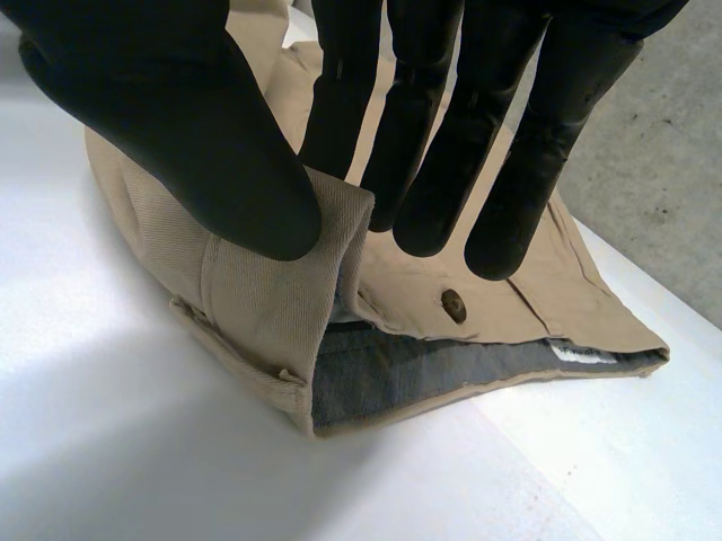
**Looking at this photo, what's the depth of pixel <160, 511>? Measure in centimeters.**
Approximately 12.5cm.

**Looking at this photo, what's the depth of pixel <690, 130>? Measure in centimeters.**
Approximately 56.7cm.

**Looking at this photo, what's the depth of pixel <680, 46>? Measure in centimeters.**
Approximately 55.9cm.

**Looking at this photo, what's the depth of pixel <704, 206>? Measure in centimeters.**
Approximately 57.1cm.

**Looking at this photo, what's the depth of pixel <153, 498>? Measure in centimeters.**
Approximately 12.7cm.

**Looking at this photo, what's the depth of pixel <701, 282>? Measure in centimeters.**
Approximately 58.7cm.

